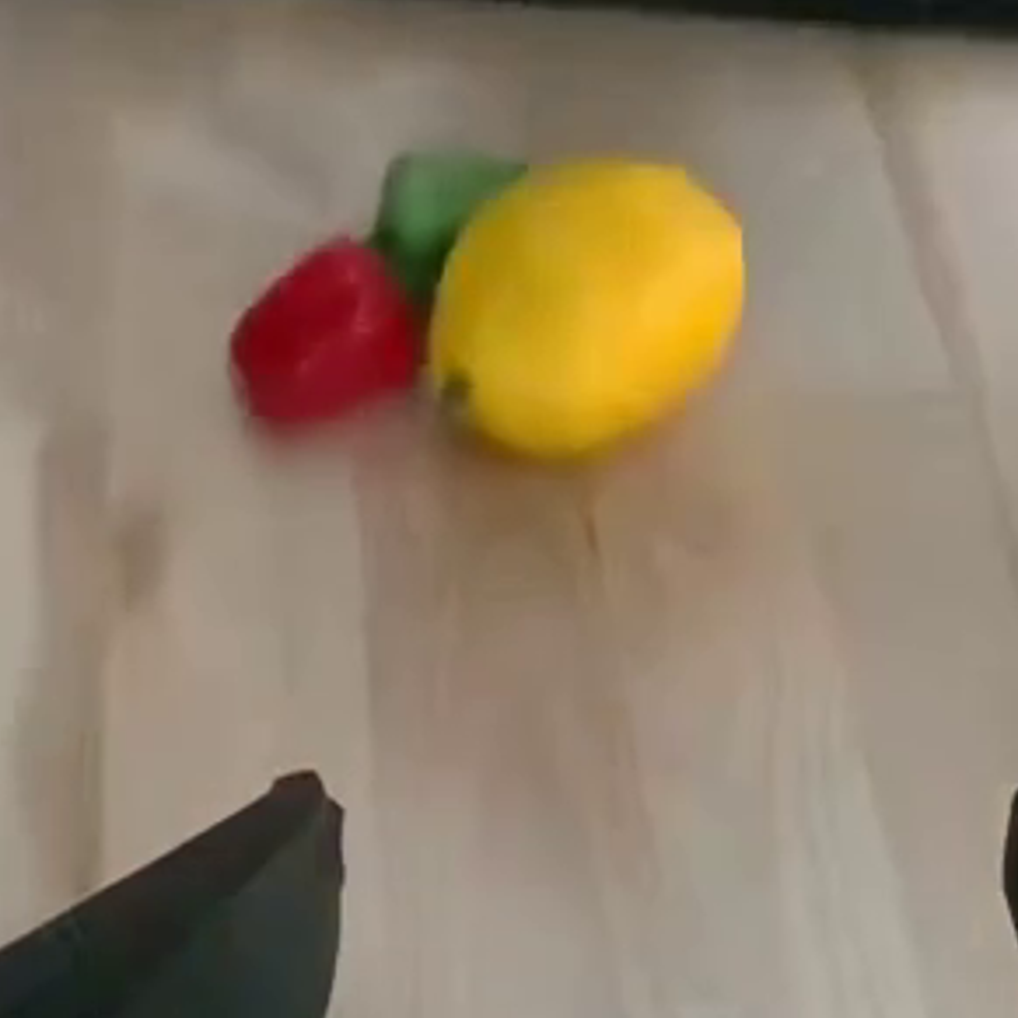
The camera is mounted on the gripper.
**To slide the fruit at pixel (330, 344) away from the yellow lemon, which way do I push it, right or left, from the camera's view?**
Left.

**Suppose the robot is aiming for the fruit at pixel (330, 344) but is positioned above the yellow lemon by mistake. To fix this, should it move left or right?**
Left.

